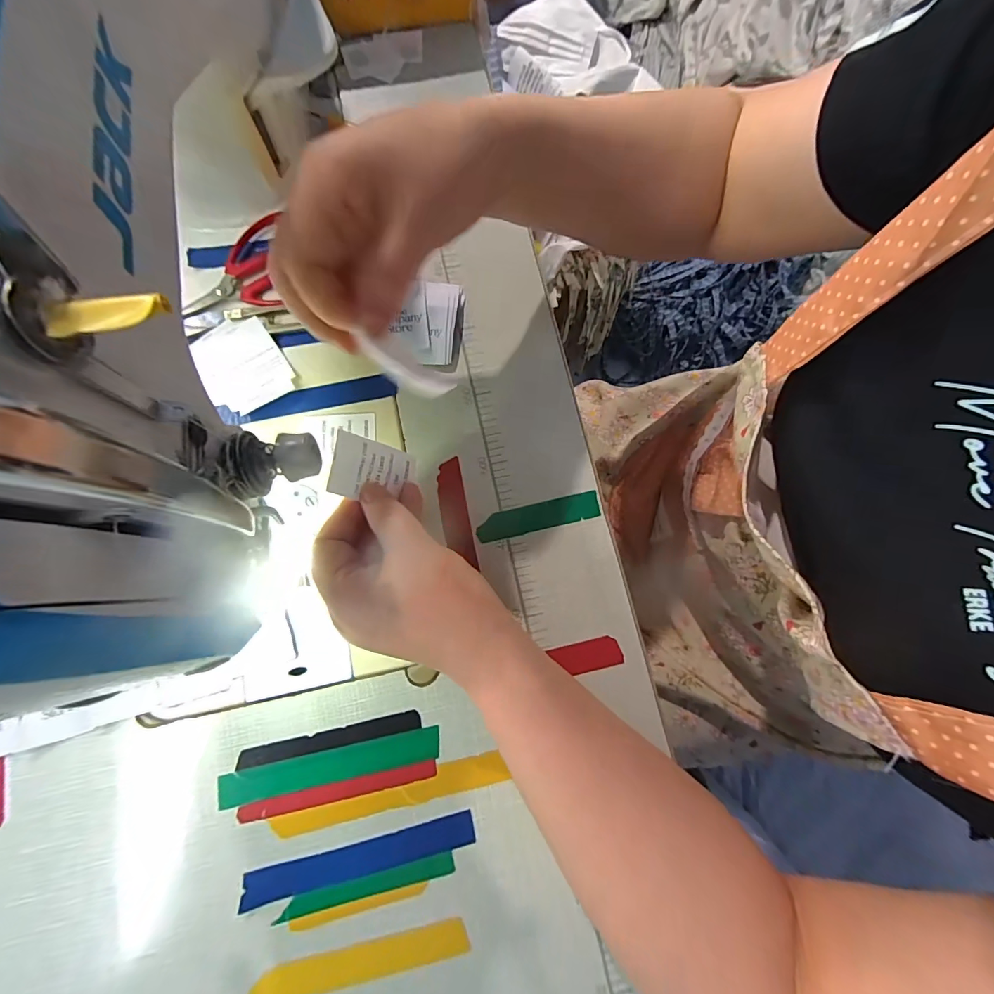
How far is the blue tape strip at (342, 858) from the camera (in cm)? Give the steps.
Opposite edges: (242, 894), (472, 825)
Actual size: about 12.9 cm
Size in pixels = sqrt((472 - 242)^2 + (894 - 825)^2) = 240 px
Focal length: about 430 px
Depth = focal length * actual size / size in pixels = 430 * 12.9 / 240 = 23.1 cm
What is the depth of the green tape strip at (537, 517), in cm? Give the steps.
Opposite edges: (476, 532), (599, 503)
Actual size: about 8.1 cm
Size in pixels = sqrt((599 - 476)^2 + (532 - 503)^2) = 126 px
Depth = focal length * actual size / size in pixels = 430 * 8.1 / 126 = 27.6 cm
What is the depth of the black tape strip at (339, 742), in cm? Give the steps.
Opposite edges: (236, 762), (420, 718)
Actual size: about 10.8 cm
Size in pixels = sqrt((420 - 236)^2 + (762 - 718)^2) = 189 px
Depth = focal length * actual size / size in pixels = 430 * 10.8 / 189 = 24.6 cm
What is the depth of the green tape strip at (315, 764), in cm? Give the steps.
Opposite edges: (217, 794), (440, 739)
Actual size: about 13.0 cm
Size in pixels = sqrt((440 - 217)^2 + (794 - 739)^2) = 230 px
Depth = focal length * actual size / size in pixels = 430 * 13.0 / 230 = 24.3 cm
